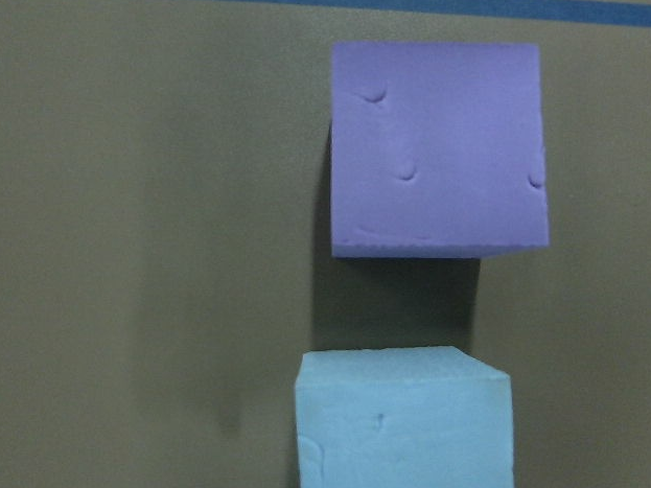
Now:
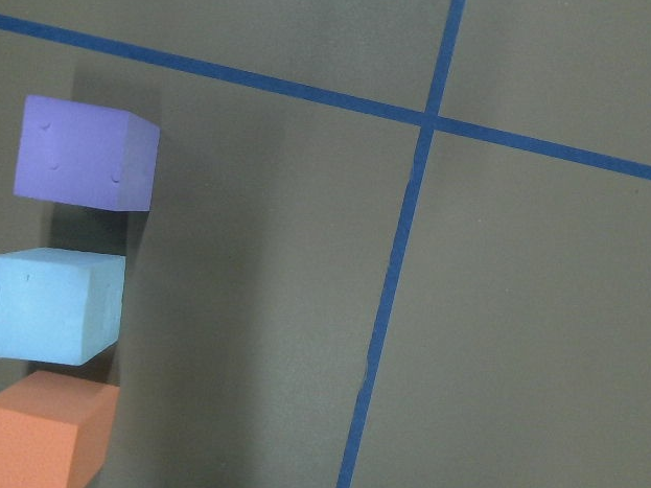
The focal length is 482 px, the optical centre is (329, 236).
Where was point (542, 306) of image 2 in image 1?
out of view
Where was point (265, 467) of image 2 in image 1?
out of view
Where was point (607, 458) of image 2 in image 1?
out of view
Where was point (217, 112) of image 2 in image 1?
[565, 72]
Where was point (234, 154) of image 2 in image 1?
[607, 137]
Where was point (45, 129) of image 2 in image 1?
[377, 101]
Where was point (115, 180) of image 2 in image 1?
[536, 182]
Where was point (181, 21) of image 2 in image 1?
out of view
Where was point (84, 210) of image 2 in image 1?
[365, 275]
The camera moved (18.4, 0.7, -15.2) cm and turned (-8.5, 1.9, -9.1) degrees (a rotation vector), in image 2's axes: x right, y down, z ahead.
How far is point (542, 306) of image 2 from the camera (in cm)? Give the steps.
In image 1: out of view, so can't triangulate
Depth ≈ 36.3 cm
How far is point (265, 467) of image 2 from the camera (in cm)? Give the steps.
In image 1: out of view, so can't triangulate
Depth ≈ 36.2 cm
